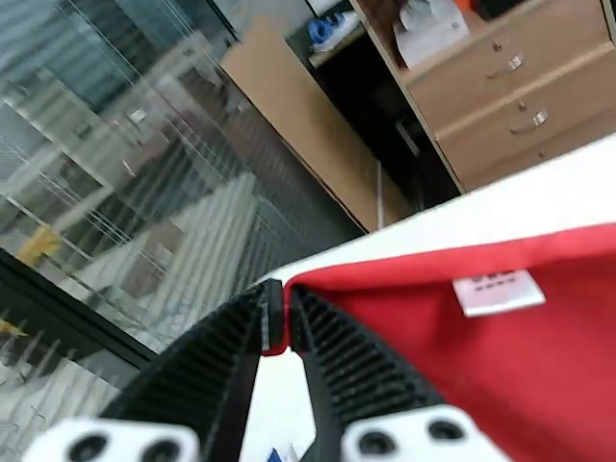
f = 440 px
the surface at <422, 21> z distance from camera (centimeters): 151.8
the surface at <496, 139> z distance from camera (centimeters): 158.0
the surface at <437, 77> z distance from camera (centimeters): 149.2
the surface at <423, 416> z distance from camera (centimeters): 7.5
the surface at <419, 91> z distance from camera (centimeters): 153.3
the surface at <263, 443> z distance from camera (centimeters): 50.3
